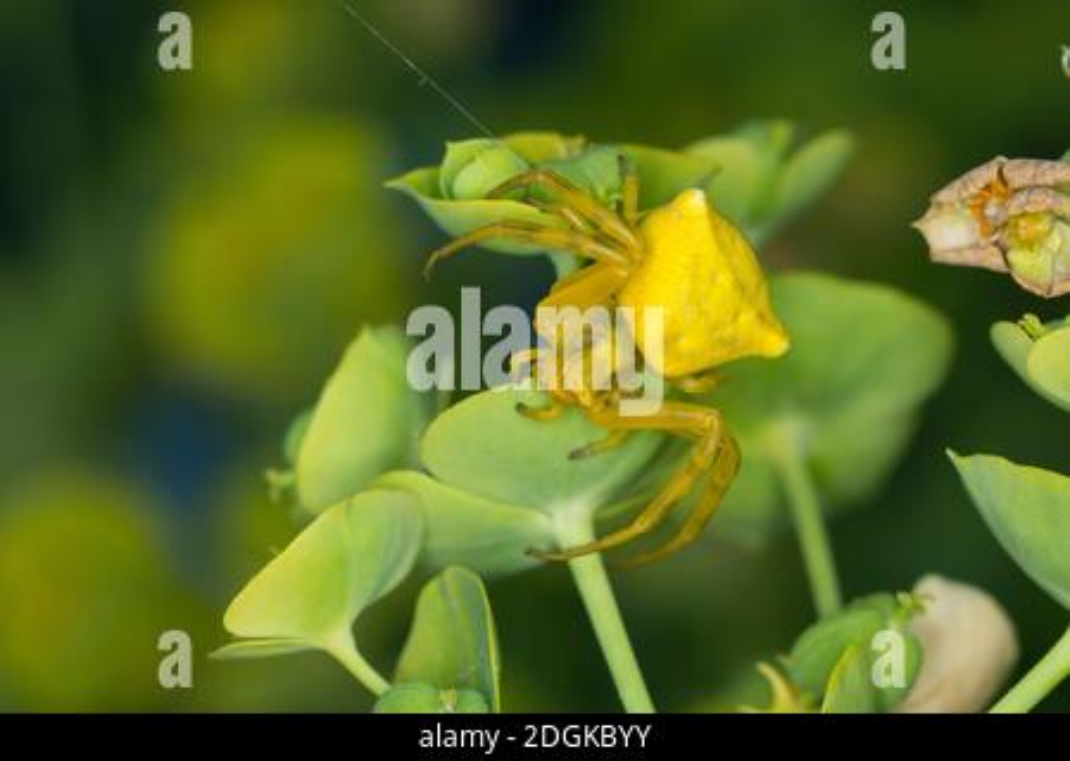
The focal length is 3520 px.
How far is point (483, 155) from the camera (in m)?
0.13
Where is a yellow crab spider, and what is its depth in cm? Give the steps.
Position in the image: (690, 329)
Opposite edges: (624, 162), (705, 524)
Span in the image = sqrt((705 - 624)**2 + (524 - 162)**2) = 371 px
Real span ~ 1.4 cm
Distance from the camera = focal length * real span / span in the image = 3520 * 1.4 / 371 = 13.3 cm
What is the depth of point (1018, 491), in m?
0.13
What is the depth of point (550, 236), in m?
0.13
